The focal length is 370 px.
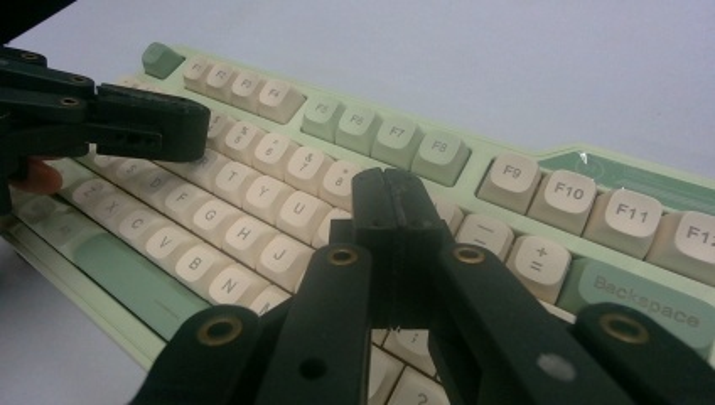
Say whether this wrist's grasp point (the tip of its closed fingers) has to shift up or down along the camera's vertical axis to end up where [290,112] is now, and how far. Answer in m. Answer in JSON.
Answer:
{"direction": "up", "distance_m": 0.052}

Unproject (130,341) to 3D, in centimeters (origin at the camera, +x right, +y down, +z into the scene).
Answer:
(-8.4, 5.2, 13.6)

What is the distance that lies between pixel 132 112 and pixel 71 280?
3.08 inches

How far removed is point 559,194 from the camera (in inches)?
4.81

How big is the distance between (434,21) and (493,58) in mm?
56

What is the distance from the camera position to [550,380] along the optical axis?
0.045 meters

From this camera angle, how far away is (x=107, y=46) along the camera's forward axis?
306mm

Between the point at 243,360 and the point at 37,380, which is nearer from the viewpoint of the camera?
the point at 243,360

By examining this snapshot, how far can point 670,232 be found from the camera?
0.360ft

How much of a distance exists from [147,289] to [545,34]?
25.6cm

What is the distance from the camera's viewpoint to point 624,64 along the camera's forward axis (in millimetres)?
202

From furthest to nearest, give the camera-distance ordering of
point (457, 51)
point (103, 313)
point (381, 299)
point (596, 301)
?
point (457, 51), point (103, 313), point (596, 301), point (381, 299)

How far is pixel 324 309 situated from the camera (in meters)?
0.059

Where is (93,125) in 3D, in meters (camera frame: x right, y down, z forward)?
(-0.094, -0.028, 0.131)

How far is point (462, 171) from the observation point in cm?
14.4

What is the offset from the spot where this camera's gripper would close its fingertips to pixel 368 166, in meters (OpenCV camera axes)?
(-0.004, -0.024, 0.040)

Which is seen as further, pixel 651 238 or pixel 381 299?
pixel 651 238

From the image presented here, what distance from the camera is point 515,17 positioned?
24.0cm

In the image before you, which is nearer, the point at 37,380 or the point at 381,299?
the point at 381,299

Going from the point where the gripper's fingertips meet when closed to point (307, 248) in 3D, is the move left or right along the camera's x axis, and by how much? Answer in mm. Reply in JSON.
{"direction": "left", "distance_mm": 27}

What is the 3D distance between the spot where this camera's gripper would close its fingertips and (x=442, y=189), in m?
0.040

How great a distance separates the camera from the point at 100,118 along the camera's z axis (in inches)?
5.33

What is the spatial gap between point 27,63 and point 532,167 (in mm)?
188

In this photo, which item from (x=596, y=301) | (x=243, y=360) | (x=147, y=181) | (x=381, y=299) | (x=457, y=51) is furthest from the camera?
(x=457, y=51)

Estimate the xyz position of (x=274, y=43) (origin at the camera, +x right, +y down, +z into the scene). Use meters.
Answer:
(-0.061, -0.118, 0.269)

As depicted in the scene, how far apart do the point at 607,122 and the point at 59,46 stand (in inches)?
16.49

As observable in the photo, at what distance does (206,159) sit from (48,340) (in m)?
0.108
